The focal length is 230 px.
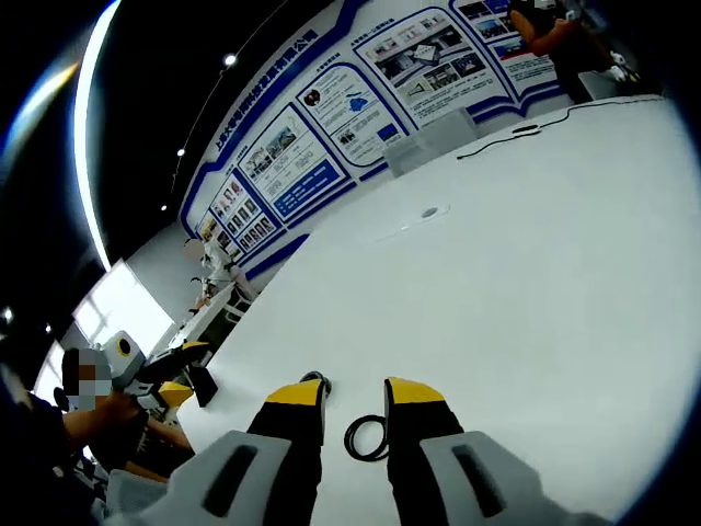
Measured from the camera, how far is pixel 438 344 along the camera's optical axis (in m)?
0.21

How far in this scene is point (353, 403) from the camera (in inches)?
8.31

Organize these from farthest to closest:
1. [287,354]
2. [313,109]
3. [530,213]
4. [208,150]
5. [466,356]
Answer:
[208,150], [313,109], [287,354], [530,213], [466,356]

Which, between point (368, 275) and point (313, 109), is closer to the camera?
point (368, 275)

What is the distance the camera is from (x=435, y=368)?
189 millimetres

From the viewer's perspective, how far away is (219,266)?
2.14 metres

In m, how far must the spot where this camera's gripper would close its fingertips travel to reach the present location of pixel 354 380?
0.13

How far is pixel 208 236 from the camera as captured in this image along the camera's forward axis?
11.526 ft

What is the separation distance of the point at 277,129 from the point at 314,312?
238.8 cm

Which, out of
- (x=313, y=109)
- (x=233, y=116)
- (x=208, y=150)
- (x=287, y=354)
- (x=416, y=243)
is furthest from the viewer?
(x=208, y=150)

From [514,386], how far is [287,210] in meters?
2.89

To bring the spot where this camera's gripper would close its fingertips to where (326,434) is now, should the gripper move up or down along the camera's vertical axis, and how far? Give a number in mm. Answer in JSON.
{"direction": "down", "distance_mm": 103}

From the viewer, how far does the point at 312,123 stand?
1.92m

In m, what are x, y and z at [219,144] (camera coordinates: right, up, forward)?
(-1.759, 1.661, 2.293)

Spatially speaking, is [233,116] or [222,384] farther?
[233,116]

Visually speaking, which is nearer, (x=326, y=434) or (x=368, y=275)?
(x=326, y=434)

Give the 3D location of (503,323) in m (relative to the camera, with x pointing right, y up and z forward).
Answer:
(0.134, -0.047, 0.176)

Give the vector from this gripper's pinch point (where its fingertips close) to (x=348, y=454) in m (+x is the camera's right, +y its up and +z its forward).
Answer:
(-0.010, -0.102, 0.036)

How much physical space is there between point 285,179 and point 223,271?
1.23 metres

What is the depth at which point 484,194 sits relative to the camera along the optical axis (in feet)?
1.25

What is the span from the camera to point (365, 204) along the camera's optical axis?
0.95 m

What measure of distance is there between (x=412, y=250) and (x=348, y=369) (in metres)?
0.23

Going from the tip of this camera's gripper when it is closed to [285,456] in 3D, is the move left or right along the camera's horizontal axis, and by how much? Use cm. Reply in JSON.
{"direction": "left", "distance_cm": 2.4}

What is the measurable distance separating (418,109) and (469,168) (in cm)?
154.6

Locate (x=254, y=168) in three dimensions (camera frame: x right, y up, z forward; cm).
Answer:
(-121.9, 126.0, 242.3)

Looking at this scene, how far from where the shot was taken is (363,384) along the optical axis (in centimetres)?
22.7

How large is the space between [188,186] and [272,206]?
1.82 m
